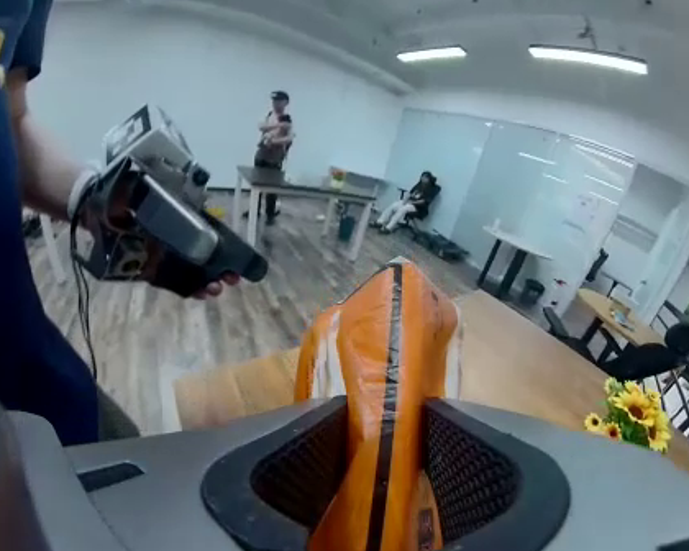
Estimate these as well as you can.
Prompt: Can you tell me whether the surface at <471, 295> or the surface at <335, 187> is closer to the camera? Answer in a sentence.
Response: That would be the surface at <471, 295>.

Prompt: Estimate the distance from the camera to the surface at <588, 340>. Tell me briefly.
Response: Around 1.30 meters.

Prompt: What's the camera depth reading for the surface at <456, 54>? Tell me briefly.
Response: 2.39 meters from the camera.

Prompt: Compare the depth of the surface at <435, 158> and the surface at <507, 384>; which is closer to the camera? Answer in a sentence.
Response: That would be the surface at <507, 384>.

Prompt: Work out how far the surface at <289, 214> is from the camera's viewpoint. Answer in a sentence.
Response: I'd say 3.73 meters.

Prompt: Tell me how far it is between the surface at <507, 384> and the surface at <456, 54>. Tell me briefly.
Response: Close to 3.85 meters.

